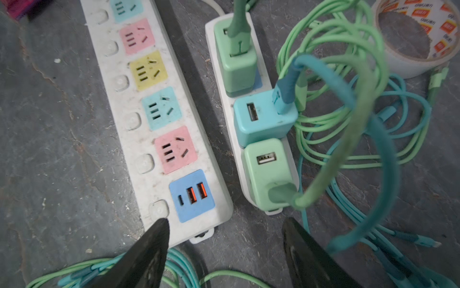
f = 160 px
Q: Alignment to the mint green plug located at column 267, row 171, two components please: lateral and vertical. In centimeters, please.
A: right: 2.5 cm, up: 2.6 cm
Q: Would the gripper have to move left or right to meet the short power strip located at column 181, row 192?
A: left
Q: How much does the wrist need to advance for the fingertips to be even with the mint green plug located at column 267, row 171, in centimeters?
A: 1.9 cm
